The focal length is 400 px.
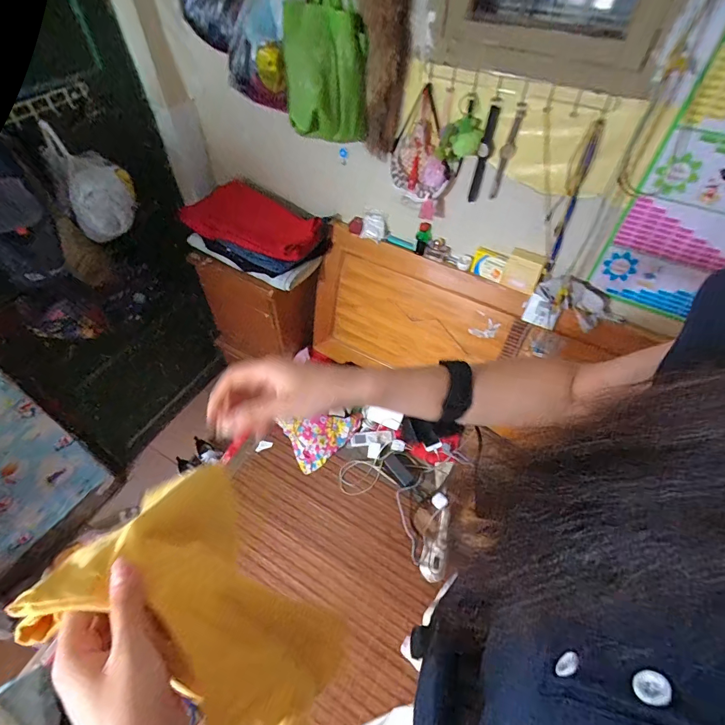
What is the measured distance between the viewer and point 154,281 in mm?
1560

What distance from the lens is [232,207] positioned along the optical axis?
4.251ft

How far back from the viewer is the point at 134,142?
1.361 metres

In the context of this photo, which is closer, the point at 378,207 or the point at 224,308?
the point at 378,207

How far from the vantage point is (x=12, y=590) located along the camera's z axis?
4.700 feet

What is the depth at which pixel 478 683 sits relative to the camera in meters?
0.322

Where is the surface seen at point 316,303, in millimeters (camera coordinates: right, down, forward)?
(-174, -226, 1530)

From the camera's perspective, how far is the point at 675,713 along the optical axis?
0.143 metres

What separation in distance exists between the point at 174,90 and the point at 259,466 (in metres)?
1.282

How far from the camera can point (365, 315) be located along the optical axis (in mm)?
1421

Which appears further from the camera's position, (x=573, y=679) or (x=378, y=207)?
(x=378, y=207)

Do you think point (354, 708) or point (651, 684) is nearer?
point (651, 684)

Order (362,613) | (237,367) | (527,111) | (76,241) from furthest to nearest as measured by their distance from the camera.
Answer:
(76,241), (362,613), (527,111), (237,367)

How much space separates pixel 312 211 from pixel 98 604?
1.382m

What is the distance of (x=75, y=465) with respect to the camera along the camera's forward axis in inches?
60.29

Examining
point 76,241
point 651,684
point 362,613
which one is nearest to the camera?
point 651,684

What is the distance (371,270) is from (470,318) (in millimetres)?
370

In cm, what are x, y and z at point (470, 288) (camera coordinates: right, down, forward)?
(32.7, -22.3, 121.4)

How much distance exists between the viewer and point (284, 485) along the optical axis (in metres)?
1.409

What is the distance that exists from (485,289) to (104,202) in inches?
44.14

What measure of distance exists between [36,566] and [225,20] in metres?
1.943

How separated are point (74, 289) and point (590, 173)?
141.3 cm

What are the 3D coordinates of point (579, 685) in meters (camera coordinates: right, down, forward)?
(0.093, 0.139, 0.172)
